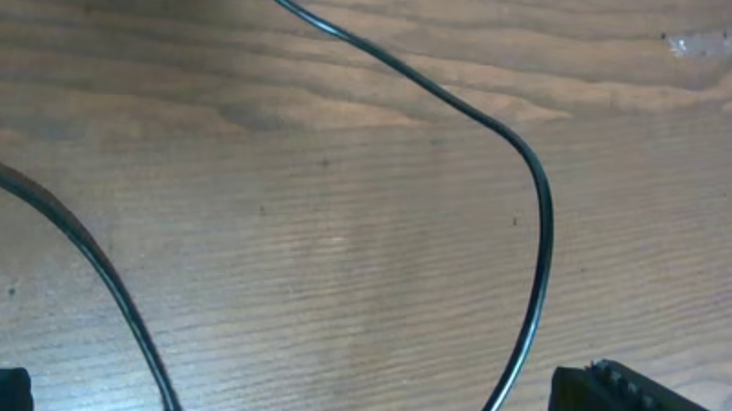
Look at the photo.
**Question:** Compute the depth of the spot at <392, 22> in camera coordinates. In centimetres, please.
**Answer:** 30.4 centimeters.

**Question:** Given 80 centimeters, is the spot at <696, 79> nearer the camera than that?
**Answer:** Yes.

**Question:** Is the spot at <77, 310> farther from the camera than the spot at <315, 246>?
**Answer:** No.

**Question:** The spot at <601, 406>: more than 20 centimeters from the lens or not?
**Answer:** No.

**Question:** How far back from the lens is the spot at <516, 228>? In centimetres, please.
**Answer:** 33.0 centimeters.

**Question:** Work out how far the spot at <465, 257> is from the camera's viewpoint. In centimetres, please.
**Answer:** 31.1 centimeters.

